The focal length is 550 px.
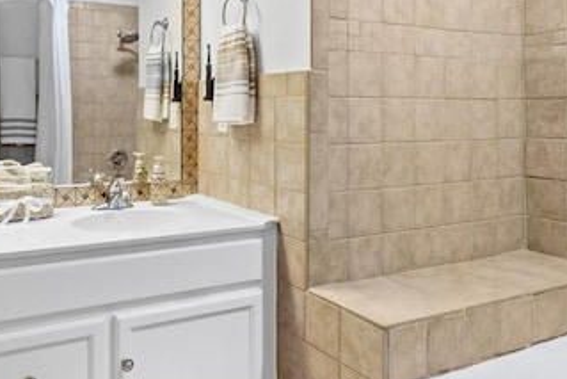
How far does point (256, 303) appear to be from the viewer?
1.92 metres

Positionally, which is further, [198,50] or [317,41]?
[198,50]

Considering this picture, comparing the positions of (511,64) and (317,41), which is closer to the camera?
(317,41)

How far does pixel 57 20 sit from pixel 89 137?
19.0 inches

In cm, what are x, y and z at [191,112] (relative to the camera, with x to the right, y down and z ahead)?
(-40, -33, 230)

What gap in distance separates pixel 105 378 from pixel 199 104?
1.15 metres

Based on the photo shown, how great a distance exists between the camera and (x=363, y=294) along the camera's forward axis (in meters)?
1.87

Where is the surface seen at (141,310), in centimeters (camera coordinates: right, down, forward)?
(-43, 36, 165)

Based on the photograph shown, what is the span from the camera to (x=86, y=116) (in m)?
2.08

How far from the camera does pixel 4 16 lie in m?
1.83

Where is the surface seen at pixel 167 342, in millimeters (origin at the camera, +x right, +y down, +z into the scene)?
(-364, 466, 1720)

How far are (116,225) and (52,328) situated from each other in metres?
0.56

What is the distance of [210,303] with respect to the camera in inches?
71.0

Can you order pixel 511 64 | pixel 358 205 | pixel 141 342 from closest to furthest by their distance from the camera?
pixel 141 342 < pixel 358 205 < pixel 511 64

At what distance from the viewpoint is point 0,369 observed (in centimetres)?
141

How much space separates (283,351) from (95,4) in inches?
58.5

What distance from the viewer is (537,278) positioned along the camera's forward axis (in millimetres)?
2150

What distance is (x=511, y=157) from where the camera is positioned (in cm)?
244

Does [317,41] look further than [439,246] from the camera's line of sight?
No

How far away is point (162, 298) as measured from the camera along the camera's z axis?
1697mm

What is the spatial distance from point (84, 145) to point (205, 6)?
782mm

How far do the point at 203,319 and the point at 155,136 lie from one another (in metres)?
0.82

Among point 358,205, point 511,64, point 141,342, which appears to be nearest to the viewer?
point 141,342
